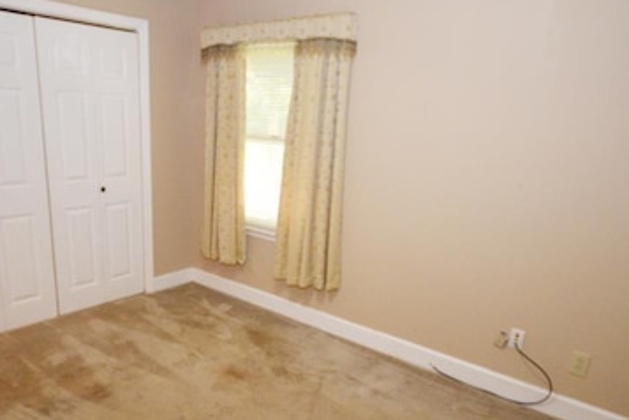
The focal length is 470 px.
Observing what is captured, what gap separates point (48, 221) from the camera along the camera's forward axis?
3179mm

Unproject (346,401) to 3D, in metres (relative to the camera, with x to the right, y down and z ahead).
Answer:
(0.17, 1.08, 2.59)

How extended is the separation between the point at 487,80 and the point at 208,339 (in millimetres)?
2305

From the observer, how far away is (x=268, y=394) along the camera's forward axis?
101 inches

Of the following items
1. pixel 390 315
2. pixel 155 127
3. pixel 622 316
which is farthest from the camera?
pixel 155 127

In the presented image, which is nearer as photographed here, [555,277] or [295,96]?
[555,277]

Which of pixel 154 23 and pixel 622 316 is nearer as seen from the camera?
pixel 622 316

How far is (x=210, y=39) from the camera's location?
375cm

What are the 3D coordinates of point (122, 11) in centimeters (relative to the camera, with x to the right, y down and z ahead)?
(-139, -139, 344)

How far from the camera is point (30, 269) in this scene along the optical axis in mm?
3100

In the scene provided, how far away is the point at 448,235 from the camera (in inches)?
116

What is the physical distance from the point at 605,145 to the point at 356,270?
1.54 metres

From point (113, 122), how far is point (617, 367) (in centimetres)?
350

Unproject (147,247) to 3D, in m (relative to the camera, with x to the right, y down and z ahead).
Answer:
(-1.43, 0.33, 3.87)

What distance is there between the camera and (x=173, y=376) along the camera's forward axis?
2.64 m

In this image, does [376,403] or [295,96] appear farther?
[295,96]

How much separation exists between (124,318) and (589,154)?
3.06m

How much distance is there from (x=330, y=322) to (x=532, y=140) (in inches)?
68.5

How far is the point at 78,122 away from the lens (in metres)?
3.28

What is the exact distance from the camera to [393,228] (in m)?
3.13

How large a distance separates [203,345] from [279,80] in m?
1.96

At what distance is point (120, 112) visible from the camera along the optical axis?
11.6 ft

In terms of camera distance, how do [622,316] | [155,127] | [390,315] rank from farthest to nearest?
[155,127] → [390,315] → [622,316]
